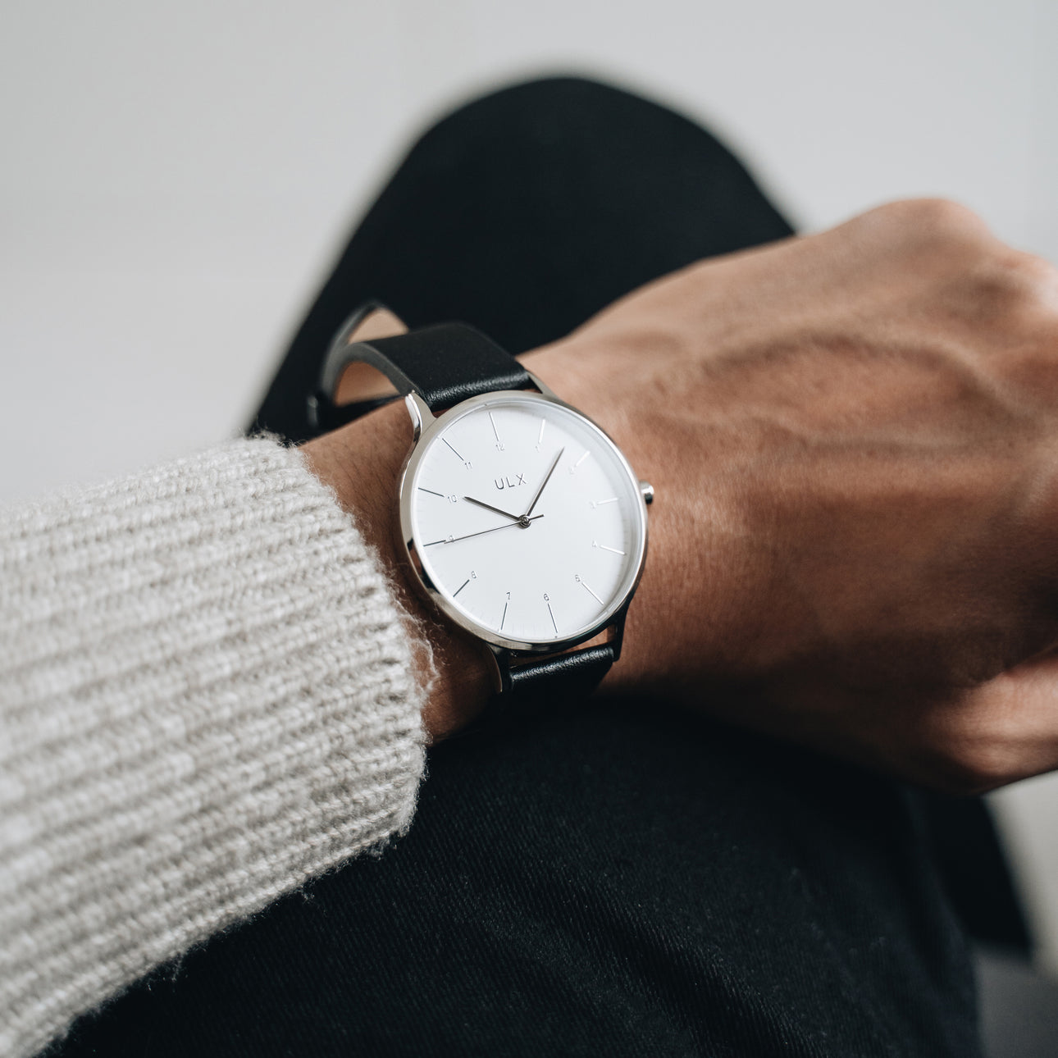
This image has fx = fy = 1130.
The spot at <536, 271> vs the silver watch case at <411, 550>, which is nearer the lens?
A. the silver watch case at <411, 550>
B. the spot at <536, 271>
A
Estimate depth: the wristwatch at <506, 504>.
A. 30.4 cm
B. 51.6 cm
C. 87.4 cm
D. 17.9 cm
D
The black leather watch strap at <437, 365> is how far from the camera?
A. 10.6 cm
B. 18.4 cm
B
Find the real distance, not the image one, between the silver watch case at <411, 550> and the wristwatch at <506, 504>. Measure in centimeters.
1.9 cm.
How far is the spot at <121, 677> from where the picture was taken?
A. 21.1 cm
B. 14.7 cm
B
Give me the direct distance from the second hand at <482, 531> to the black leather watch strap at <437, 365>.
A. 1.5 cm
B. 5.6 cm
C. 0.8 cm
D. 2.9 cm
D
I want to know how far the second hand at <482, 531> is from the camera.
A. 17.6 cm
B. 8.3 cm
A
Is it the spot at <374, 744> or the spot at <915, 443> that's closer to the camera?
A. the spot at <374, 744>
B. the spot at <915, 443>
A
